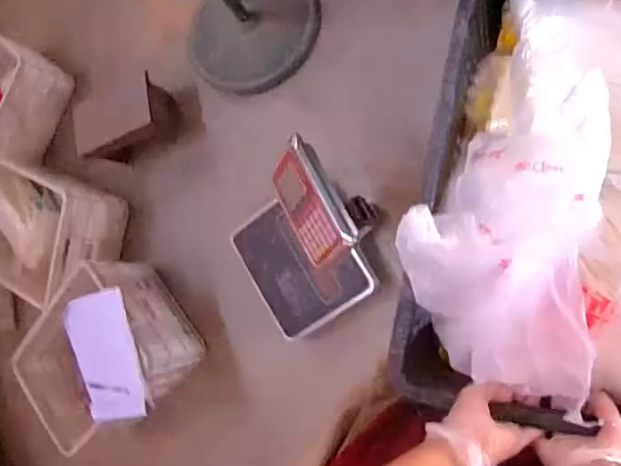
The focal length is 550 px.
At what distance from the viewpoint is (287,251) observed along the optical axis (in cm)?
137.4

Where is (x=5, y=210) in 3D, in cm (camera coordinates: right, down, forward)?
(-103.9, -4.4, 164.5)

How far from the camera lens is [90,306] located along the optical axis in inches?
55.28

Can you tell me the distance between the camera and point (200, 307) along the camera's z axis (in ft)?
5.275

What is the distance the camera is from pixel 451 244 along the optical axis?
0.397m

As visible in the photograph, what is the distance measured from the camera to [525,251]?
0.376 meters

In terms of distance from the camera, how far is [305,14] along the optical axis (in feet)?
4.932

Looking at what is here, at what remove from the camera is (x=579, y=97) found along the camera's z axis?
39.4 centimetres

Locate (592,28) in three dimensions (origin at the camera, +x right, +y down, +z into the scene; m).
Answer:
(0.266, -0.198, 0.453)

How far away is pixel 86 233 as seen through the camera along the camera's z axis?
1.586 meters

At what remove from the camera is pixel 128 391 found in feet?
4.380

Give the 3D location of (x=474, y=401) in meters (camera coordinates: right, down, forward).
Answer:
(0.141, 0.155, 0.467)
